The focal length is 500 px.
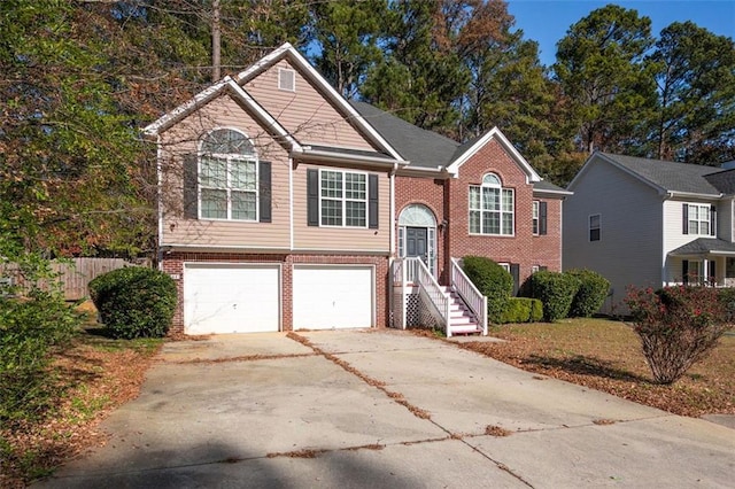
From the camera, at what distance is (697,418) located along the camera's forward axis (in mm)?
6480

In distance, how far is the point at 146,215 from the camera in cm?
909

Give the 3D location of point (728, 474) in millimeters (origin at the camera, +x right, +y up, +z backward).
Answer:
(3320, -2117, -4641)

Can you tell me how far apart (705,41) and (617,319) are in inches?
994

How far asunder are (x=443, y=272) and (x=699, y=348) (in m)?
9.66

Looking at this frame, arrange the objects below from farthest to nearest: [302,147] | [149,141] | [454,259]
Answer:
[454,259] > [302,147] > [149,141]

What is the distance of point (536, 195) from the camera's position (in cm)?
2069

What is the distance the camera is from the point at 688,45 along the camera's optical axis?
3494cm

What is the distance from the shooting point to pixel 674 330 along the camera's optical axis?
7812 millimetres

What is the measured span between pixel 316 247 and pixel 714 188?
68.0 ft

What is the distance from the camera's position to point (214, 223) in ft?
42.8

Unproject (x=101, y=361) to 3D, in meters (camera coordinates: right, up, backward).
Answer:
(-4.85, -2.13, -9.22)

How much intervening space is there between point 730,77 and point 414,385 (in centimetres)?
3675

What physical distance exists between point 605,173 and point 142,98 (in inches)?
941

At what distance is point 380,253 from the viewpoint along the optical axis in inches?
606

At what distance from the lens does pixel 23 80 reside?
531cm

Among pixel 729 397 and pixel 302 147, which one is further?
pixel 302 147

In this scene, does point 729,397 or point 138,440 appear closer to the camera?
point 138,440

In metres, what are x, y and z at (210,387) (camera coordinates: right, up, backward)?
(-2.34, -2.14, -7.54)

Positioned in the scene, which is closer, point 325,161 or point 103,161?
point 103,161

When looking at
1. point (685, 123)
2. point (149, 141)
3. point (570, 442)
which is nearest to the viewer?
point (570, 442)

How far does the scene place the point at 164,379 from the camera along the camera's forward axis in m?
8.05

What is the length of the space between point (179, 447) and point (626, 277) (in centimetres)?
2380
